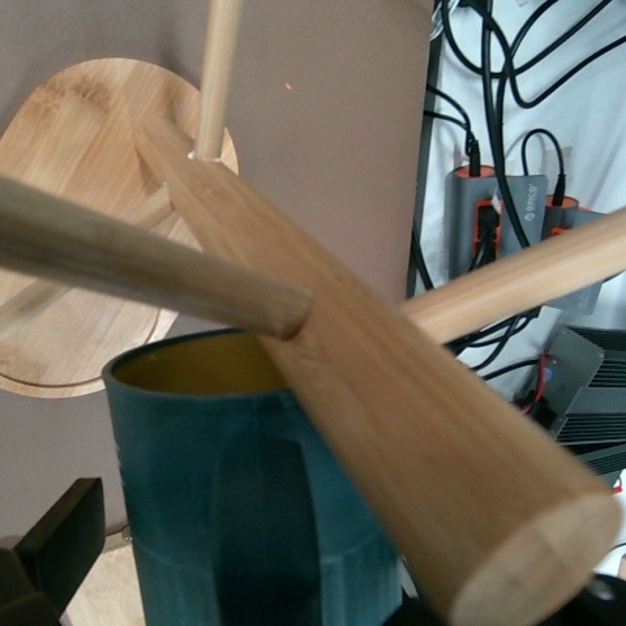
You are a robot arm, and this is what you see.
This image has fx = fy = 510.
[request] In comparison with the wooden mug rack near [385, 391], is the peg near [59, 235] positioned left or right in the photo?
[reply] left
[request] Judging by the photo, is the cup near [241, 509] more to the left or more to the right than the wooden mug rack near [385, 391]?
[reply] left
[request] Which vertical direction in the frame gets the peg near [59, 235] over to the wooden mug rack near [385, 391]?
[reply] down
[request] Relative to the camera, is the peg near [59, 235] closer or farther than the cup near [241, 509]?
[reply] closer
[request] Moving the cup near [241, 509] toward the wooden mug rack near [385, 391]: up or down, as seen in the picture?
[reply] up
